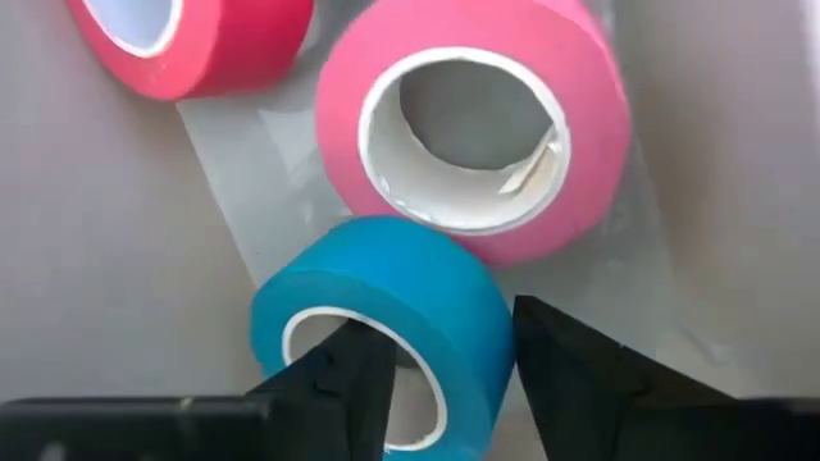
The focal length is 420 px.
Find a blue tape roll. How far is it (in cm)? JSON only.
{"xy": [386, 269], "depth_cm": 8.2}
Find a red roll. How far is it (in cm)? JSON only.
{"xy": [183, 49], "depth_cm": 8.6}
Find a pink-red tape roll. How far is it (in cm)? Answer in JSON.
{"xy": [516, 210], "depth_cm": 8.9}
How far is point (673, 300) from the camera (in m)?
0.120
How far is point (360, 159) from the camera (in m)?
0.089
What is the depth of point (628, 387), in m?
0.061
